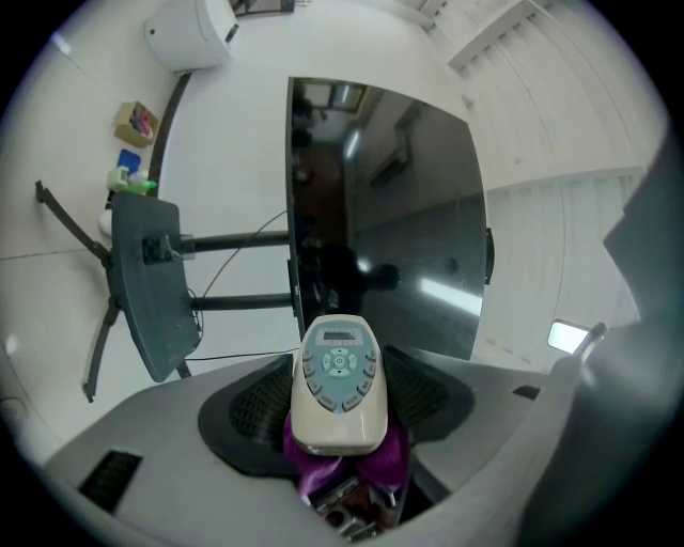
Which is closer to where the photo was taken from, the surface at 204,219 or the remote control at pixel 339,375?
the remote control at pixel 339,375
Any idea how far the surface at 437,268 is from the surface at 281,327, in mm?
548 mm
Determine whether the surface at 453,217 or the surface at 343,182 is closer to the camera.
the surface at 343,182
What's the camera's distance to the surface at 292,205, in mm?
340 mm
